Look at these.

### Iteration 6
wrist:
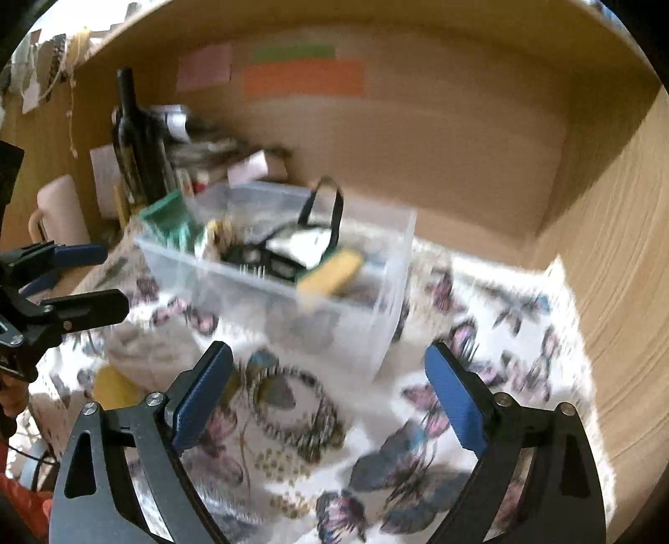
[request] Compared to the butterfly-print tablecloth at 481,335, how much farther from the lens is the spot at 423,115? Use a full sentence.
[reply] From the camera, the spot at 423,115 is more distant than the butterfly-print tablecloth at 481,335 by 2.9 in.

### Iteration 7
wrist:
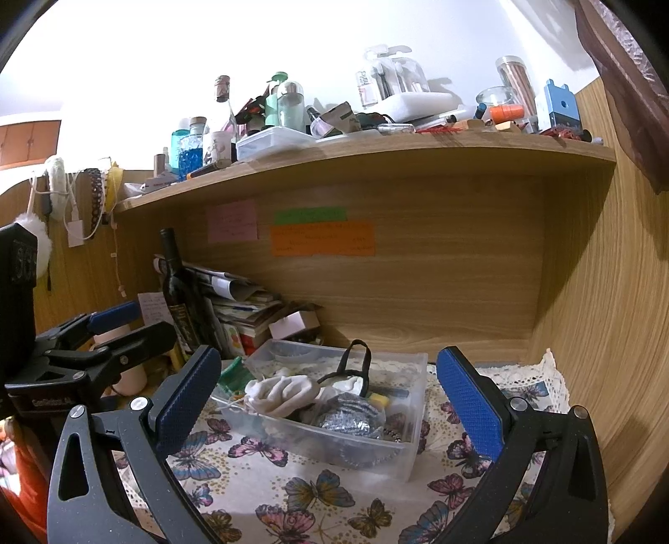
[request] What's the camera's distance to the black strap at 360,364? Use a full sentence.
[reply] The estimated depth of the black strap at 360,364 from the camera is 14.4 in.
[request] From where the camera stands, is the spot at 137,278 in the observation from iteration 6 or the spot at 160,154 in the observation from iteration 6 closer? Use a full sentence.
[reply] The nearer to the camera, of the spot at 137,278 in the observation from iteration 6 and the spot at 160,154 in the observation from iteration 6, is the spot at 137,278 in the observation from iteration 6.
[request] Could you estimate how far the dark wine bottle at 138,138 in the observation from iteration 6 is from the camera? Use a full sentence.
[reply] The dark wine bottle at 138,138 in the observation from iteration 6 lies at roughly 10.1 in from the camera.
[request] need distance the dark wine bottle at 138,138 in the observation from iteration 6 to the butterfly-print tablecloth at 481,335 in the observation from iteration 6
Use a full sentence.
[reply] The distance from the dark wine bottle at 138,138 in the observation from iteration 6 to the butterfly-print tablecloth at 481,335 in the observation from iteration 6 is 19.6 in.
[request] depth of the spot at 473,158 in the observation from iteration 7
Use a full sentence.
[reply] The distance between the camera and the spot at 473,158 in the observation from iteration 7 comes out to 8.6 in.
